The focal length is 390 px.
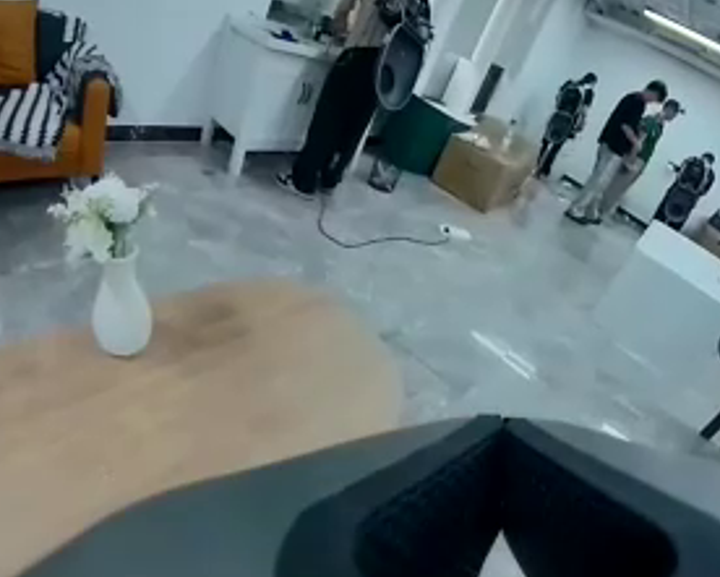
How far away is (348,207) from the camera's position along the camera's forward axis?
241.3 cm

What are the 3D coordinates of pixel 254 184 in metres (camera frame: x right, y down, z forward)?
(-0.617, -0.576, 2.292)

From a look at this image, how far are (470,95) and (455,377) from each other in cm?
365.6

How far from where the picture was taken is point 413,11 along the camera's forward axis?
1801 millimetres

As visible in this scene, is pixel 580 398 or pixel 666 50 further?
pixel 666 50

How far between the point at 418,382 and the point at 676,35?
17.322ft

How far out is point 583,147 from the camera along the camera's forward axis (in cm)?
447.7

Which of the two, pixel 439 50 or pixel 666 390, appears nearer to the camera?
pixel 666 390

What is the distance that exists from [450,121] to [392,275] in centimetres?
167.2

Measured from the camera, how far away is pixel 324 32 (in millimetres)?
2403

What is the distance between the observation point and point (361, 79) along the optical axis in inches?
77.53

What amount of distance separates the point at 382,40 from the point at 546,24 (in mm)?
3733

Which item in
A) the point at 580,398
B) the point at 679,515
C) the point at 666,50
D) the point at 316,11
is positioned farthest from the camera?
the point at 666,50

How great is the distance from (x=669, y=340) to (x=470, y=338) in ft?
4.132

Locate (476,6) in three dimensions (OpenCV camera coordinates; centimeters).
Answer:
(101.2, -289.1, 332.3)

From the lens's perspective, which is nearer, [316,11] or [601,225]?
[316,11]

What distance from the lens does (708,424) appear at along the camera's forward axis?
4.783ft

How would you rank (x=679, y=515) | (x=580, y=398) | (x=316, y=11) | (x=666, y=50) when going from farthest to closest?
1. (x=666, y=50)
2. (x=316, y=11)
3. (x=580, y=398)
4. (x=679, y=515)

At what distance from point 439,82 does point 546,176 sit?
79.59 inches

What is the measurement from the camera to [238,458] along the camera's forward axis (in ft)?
2.078

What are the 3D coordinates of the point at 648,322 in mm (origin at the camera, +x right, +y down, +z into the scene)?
(1633, 249, 1886)

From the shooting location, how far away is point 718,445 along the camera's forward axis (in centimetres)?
144.5

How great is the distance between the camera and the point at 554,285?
2387mm
